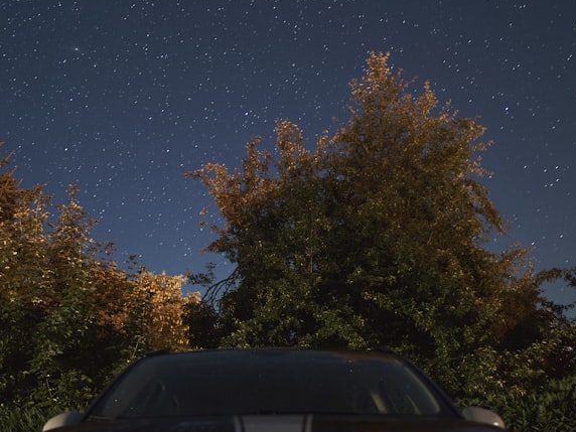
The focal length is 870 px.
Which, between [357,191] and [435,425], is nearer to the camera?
[435,425]

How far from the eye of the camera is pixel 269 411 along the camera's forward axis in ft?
10.6

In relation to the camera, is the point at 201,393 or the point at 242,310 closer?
the point at 201,393

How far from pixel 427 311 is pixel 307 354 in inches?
535

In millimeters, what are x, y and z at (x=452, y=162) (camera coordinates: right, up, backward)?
(4285, 1382, -22785)

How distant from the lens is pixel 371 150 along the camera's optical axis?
24.1 metres

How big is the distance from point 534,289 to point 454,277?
238 inches

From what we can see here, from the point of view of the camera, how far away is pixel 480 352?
16.8 m

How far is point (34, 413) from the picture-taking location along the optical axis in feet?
41.3

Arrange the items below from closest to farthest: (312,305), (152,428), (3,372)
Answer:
1. (152,428)
2. (3,372)
3. (312,305)

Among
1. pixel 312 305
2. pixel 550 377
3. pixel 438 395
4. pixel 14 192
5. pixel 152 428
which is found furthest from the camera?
pixel 14 192

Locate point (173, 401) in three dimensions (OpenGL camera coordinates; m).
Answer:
(-0.48, -0.77, -3.56)

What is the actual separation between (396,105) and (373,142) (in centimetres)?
148

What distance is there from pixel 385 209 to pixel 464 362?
4655 millimetres

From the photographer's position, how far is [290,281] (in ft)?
58.8

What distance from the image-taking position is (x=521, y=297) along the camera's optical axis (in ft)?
74.9

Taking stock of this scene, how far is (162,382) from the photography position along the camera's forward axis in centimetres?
373

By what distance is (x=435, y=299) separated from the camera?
57.6ft

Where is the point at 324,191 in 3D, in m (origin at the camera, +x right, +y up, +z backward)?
(0.88, 0.57, -20.78)

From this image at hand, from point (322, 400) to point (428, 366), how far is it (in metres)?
13.8

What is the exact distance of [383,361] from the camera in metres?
4.00

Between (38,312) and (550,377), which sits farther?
(550,377)

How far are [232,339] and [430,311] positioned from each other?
4.02m
